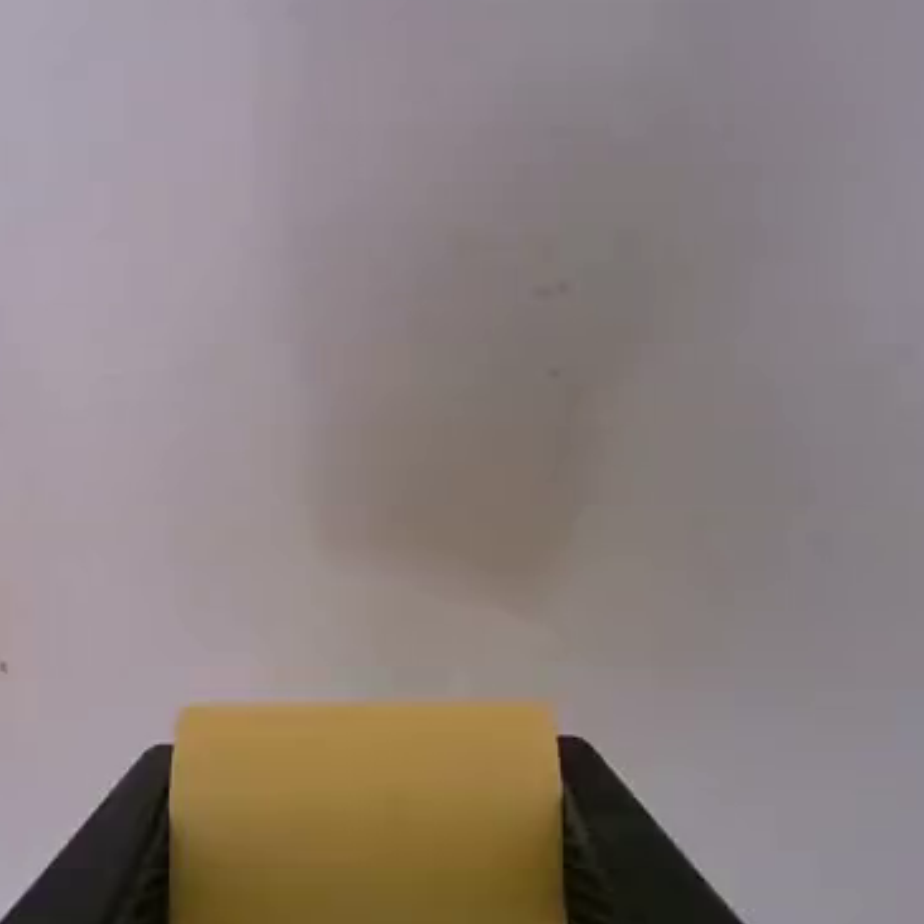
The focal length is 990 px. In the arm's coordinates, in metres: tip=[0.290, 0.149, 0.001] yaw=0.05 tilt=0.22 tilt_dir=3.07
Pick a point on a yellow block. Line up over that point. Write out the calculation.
Yellow block: at (367, 864)
Where the gripper would land: (381, 798)
Gap right in the image ≈ 0.002 m
Gap up in the image ≈ 0.010 m (as if seen from straight overhead; perspective puts the point's pixel below the landing spot)
Image right, in the arm's axes = (cos(yaw), sin(yaw)) = (cos(0.05), sin(0.05)) = (0.999, 0.050)
Image up, in the arm's axes = (-sin(yaw), cos(yaw)) = (-0.050, 0.999)
Move = gap right × image right + gap up × image up = 0.002 × (0.999, 0.050) + 0.010 × (-0.050, 0.999) = (0.001, 0.010) m
New position = tip + move = (0.290, 0.149) + (0.001, 0.010) = (0.291, 0.159) m
Distance to move = √(0.001² + 0.010²) = 0.010 m
Lined up before the move (within 0.02 m)? 0.010 < 0.02, so yes
